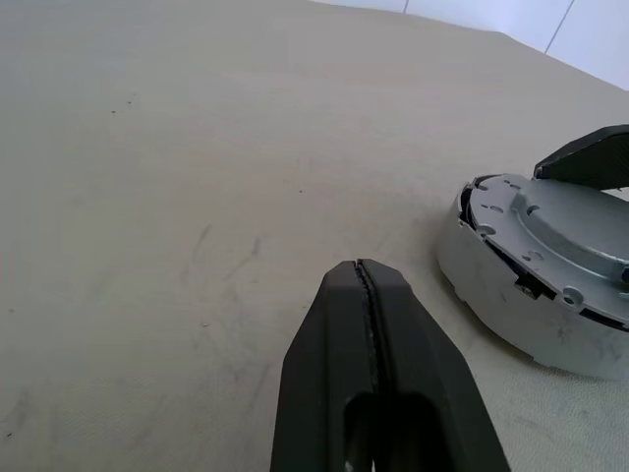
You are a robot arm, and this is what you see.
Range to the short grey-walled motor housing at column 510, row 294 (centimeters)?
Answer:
about 13.6 cm
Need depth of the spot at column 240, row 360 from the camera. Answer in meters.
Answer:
about 0.119 m
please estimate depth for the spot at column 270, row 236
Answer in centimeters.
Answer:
about 16.5 cm
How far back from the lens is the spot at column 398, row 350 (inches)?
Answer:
about 2.5 in
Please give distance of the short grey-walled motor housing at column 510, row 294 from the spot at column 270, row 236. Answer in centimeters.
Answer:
about 9.5 cm
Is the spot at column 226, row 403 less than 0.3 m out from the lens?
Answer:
yes
